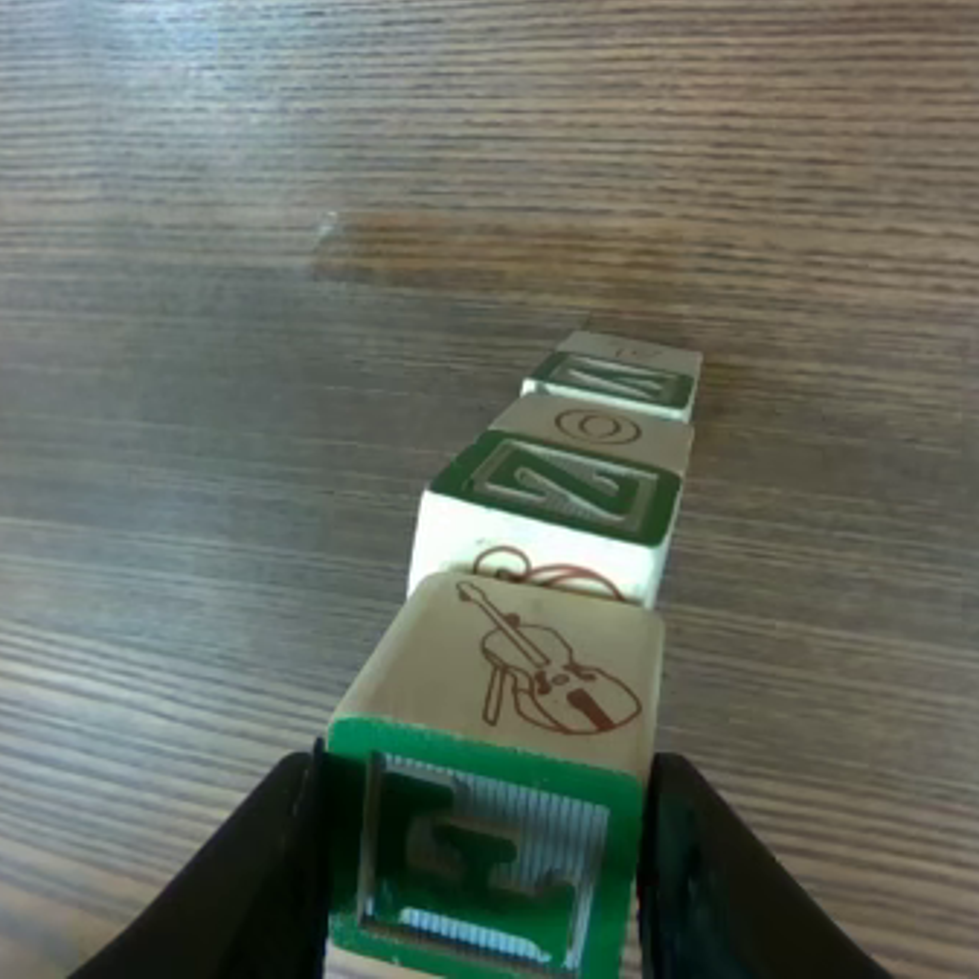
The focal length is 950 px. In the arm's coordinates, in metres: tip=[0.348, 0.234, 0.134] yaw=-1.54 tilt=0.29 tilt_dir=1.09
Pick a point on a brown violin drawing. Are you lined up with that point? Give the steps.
Brown violin drawing: pixel (570, 698)
Where the gripper would land: (485, 799)
Error right in the image ≈ 0.008 m
Error up in the image ≈ 0.011 m
Image right, in the arm's axes = (cos(yaw), sin(yaw)) = (cos(-1.54), sin(-1.54)) = (0.031, -1.000)
Image up, in the arm's axes = (-sin(yaw), cos(yaw)) = (1.000, 0.031)
Move = error right × image right + error up × image up = 0.008 × (0.031, -1.000) + 0.011 × (1.000, 0.031) = (0.011, -0.008) m
Goal = tip + move = (0.348, 0.234) + (0.011, -0.008) = (0.359, 0.226) m
Length of the move = √(0.011² + (-0.008)²) = 0.014 m
Lined up (within 0.02 m)? 0.014 < 0.02, so yes
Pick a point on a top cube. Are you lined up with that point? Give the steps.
Top cube: pixel (617, 370)
Where the gripper would land: (485, 799)
Error right in the image ≈ -0.002 m
Error up in the image ≈ 0.023 m
Image right, in the arm's axes = (cos(yaw), sin(yaw)) = (cos(-1.54), sin(-1.54)) = (0.031, -1.000)
Image up, in the arm's axes = (-sin(yaw), cos(yaw)) = (1.000, 0.031)
Move = error right × image right + error up × image up = -0.002 × (0.031, -1.000) + 0.023 × (1.000, 0.031) = (0.023, 0.003) m
Goal = tip + move = (0.348, 0.234) + (0.023, 0.003) = (0.371, 0.237) m
Length of the move = √(0.023² + 0.003²) = 0.023 m
Lined up (within 0.02 m)? 0.023 ≥ 0.02, so no
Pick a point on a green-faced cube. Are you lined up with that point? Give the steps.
Green-faced cube: pixel (492, 721)
Where the gripper would land: (485, 799)
Error right in the image ≈ 0.001 m
Error up in the image ≈ 0.011 m
Image right, in the arm's axes = (cos(yaw), sin(yaw)) = (cos(-1.54), sin(-1.54)) = (0.031, -1.000)
Image up, in the arm's axes = (-sin(yaw), cos(yaw)) = (1.000, 0.031)
Move = error right × image right + error up × image up = 0.001 × (0.031, -1.000) + 0.011 × (1.000, 0.031) = (0.011, -0.001) m
Goal = tip + move = (0.348, 0.234) + (0.011, -0.001) = (0.359, 0.233) m
Length of the move = √(0.011² + (-0.001)²) = 0.011 m
Lined up (within 0.02 m)? 0.011 < 0.02, so yes
